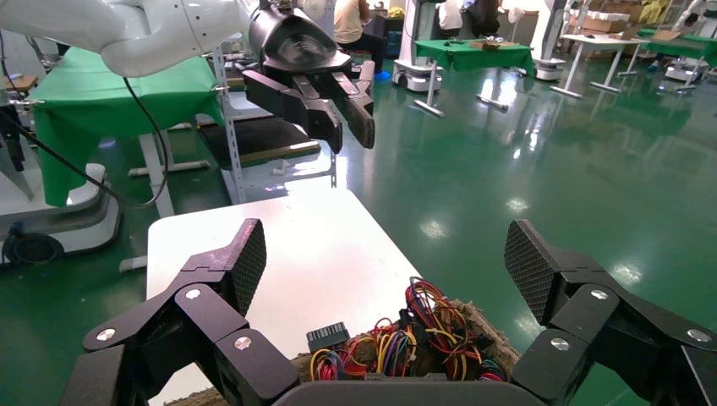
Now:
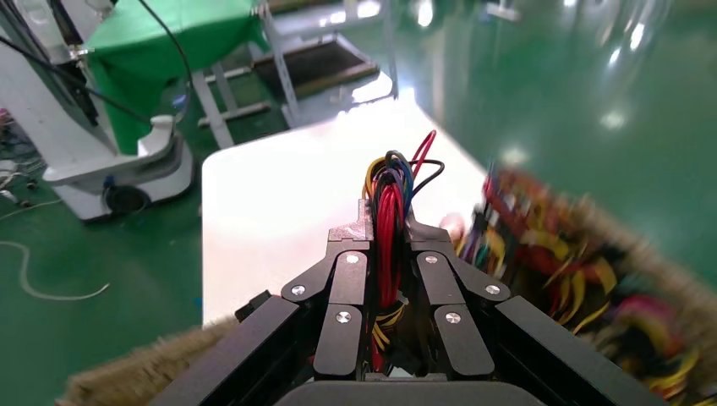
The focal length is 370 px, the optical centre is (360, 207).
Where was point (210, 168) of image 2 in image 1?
[156, 232]
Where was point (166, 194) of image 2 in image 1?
[83, 246]
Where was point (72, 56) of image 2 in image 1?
[13, 101]
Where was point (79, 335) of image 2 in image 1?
out of view
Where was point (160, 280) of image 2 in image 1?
[63, 342]
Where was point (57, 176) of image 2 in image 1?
out of view
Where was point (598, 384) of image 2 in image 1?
on the gripper
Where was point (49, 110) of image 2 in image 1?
out of view
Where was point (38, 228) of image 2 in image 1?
out of view
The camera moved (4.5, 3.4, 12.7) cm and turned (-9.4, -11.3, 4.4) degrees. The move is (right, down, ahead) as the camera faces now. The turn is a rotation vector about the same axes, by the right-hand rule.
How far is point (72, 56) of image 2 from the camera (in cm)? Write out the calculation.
Match in image 1: (13, 101)
Lens distortion: small
Corrected for the turn = (13, 101) rotated by (9.4, 11.3, -4.4) degrees = (109, 75)
Parallax in x = 109 − 72 = 37 px
Pixels from centre = 109 − 360 = -251 px
Depth = (focal length × move right − pixels from centre × move ahead) ÷ parallax = (370 × 4.5 − (-251) × 12.7) ÷ 37 = (1665 − (-3187.7)) ÷ 37 = 4852.7 ÷ 37 = 131.2 cm
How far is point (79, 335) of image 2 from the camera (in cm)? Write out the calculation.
Match in image 1: out of view, so can't triangulate
Depth ≈ 154.6 cm
